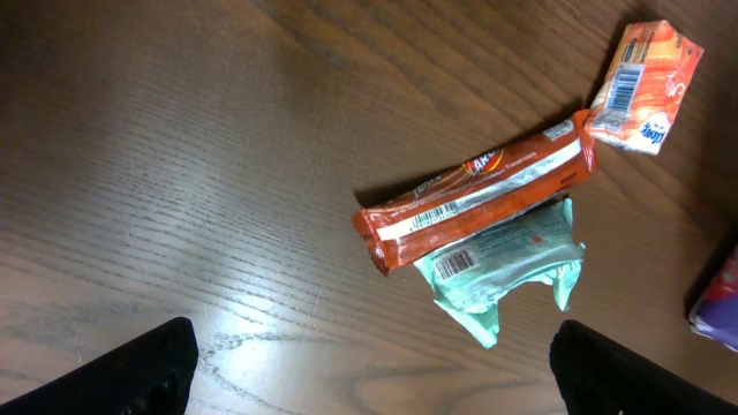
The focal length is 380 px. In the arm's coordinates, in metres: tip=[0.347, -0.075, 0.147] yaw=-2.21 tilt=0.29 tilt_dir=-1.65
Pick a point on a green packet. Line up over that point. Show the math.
Green packet: at (524, 251)
Where the gripper would land: (310, 190)
Gap right in the image ≈ 0.133 m
Gap up in the image ≈ -0.038 m
Image right, in the arm's axes = (cos(yaw), sin(yaw)) = (cos(-2.21), sin(-2.21)) = (-0.597, -0.803)
Image up, in the arm's axes = (-sin(yaw), cos(yaw)) = (0.803, -0.597)
Move = gap right × image right + gap up × image up = 0.133 × (-0.597, -0.803) + (-0.038) × (0.803, -0.597) = (-0.110, -0.084) m
New position = tip + move = (0.347, -0.075) + (-0.110, -0.084) = (0.237, -0.159) m
Length of the move = √((-0.110)² + (-0.084)²) = 0.138 m
Lined up already (within 0.02 m)? 0.138 ≥ 0.02, so no
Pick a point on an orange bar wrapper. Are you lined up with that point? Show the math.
Orange bar wrapper: at (637, 103)
Where the gripper would land: (310, 190)
Gap right in the image ≈ 0.200 m
Gap up in the image ≈ 0.056 m
Image right, in the arm's axes = (cos(yaw), sin(yaw)) = (cos(-2.21), sin(-2.21)) = (-0.597, -0.803)
Image up, in the arm's axes = (-sin(yaw), cos(yaw)) = (0.803, -0.597)
Move = gap right × image right + gap up × image up = 0.200 × (-0.597, -0.803) + 0.056 × (0.803, -0.597) = (-0.074, -0.194) m
New position = tip + move = (0.347, -0.075) + (-0.074, -0.194) = (0.273, -0.269) m
Length of the move = √((-0.074)² + (-0.194)²) = 0.208 m
Lined up (within 0.02 m)? 0.208 ≥ 0.02, so no
